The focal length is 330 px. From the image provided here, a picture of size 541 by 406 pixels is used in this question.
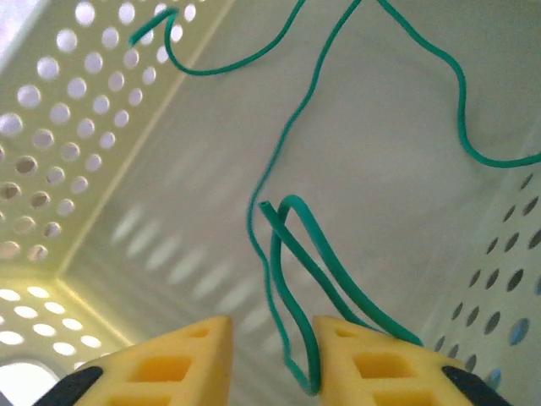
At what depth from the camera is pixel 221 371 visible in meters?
0.074

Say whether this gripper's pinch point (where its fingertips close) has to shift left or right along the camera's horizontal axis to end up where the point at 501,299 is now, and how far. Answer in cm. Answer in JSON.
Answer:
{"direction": "right", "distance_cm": 7.3}

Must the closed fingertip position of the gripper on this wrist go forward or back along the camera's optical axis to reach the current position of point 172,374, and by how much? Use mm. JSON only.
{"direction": "back", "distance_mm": 22}

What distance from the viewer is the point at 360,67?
0.183 m

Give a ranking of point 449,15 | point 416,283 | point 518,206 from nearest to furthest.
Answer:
point 518,206 → point 416,283 → point 449,15

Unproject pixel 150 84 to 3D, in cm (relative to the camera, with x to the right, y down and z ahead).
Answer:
(-6.9, -7.0, 19.0)

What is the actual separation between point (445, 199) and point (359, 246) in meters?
0.046

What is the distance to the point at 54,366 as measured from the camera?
13.7cm

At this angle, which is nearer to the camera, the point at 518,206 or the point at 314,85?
the point at 518,206

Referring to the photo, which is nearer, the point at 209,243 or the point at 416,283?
the point at 416,283

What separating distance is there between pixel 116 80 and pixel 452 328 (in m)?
0.195

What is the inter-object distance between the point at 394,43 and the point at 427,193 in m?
0.086

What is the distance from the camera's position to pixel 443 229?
15.5cm

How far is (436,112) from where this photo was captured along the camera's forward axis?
0.551 feet

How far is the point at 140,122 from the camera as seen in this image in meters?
0.197

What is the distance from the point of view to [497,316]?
0.102 meters

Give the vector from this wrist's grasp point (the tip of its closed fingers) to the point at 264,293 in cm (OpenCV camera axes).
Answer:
(-0.4, 0.9, 7.6)

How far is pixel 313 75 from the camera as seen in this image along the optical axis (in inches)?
7.45

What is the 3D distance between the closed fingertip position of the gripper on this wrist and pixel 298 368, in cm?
7.3

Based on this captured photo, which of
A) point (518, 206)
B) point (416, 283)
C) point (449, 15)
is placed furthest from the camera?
point (449, 15)

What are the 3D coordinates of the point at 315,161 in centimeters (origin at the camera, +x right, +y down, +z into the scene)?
(2.4, -2.4, 17.8)

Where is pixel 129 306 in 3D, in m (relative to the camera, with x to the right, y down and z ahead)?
(-0.079, 0.056, 0.186)

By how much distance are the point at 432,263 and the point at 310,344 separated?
0.310ft

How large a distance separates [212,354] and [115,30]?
6.40 inches

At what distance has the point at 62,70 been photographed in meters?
0.151

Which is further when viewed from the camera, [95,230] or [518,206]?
[95,230]

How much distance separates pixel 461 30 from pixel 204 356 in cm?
20.0
